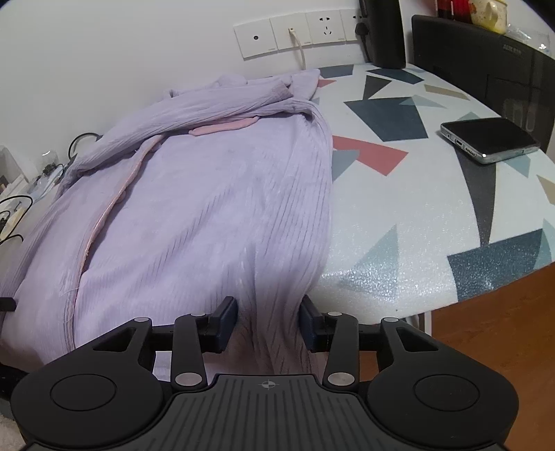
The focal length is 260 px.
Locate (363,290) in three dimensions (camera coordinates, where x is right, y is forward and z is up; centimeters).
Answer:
(6.4, 15.6, -3.1)

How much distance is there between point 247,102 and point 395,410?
373 millimetres

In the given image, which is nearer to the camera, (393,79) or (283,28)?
(393,79)

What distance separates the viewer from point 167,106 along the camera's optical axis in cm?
39.9

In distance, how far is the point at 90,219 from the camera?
0.250 meters

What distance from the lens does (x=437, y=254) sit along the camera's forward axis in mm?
155

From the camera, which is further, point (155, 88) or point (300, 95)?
point (155, 88)

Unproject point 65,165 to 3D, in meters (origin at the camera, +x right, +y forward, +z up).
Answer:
(-0.638, 0.633, 0.245)

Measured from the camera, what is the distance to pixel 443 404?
41 millimetres

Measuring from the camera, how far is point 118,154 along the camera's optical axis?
386 mm

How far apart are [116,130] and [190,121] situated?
0.206 meters

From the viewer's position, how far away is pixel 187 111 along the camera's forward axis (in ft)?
1.167

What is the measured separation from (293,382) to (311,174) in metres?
0.168

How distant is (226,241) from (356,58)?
0.625 metres

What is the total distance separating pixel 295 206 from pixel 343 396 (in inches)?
5.19

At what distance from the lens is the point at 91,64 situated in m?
0.470

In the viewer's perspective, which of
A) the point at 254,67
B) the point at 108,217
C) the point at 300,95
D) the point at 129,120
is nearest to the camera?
the point at 108,217

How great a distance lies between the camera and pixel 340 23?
0.446 meters

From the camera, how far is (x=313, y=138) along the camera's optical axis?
0.253 m

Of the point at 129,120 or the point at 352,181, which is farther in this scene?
the point at 129,120

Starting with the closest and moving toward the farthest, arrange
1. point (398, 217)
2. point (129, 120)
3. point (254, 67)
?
point (398, 217) < point (129, 120) < point (254, 67)

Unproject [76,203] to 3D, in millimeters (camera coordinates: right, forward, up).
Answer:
(-309, 346, 64)

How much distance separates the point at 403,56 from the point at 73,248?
71.7cm
